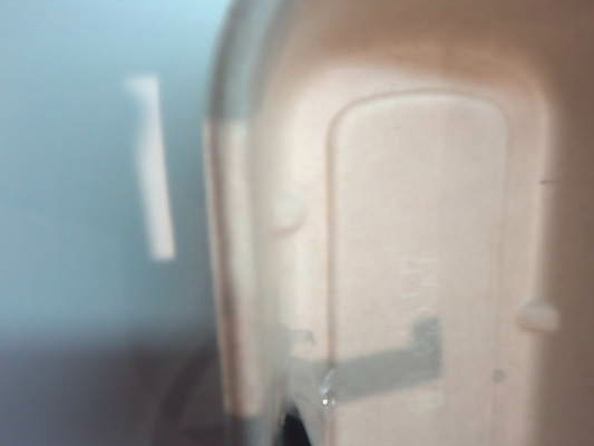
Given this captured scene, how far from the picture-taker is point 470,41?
4.61 inches

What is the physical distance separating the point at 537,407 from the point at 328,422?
62mm

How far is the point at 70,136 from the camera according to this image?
11.5 centimetres

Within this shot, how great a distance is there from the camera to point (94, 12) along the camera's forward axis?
111 millimetres

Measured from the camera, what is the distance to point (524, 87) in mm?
125

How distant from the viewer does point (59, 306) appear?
0.119 m

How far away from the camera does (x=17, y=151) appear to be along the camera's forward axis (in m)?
0.113

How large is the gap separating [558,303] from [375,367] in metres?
0.053

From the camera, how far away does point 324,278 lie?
0.128 m

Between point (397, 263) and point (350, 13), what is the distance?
0.203 feet

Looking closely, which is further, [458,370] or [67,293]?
[458,370]

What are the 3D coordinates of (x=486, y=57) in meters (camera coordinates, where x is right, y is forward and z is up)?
(0.046, 0.121, 0.040)

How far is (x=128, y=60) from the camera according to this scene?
0.114 metres

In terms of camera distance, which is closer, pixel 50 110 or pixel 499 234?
pixel 50 110

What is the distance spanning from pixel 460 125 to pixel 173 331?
0.088m

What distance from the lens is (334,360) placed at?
0.132 metres

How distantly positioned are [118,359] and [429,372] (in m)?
0.080

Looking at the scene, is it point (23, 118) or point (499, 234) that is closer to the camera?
point (23, 118)

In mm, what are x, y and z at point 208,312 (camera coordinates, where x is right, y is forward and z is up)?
(-21, 124, -22)

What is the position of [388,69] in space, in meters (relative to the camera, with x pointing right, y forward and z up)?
(0.022, 0.120, 0.037)

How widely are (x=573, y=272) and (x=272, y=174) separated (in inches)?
3.32
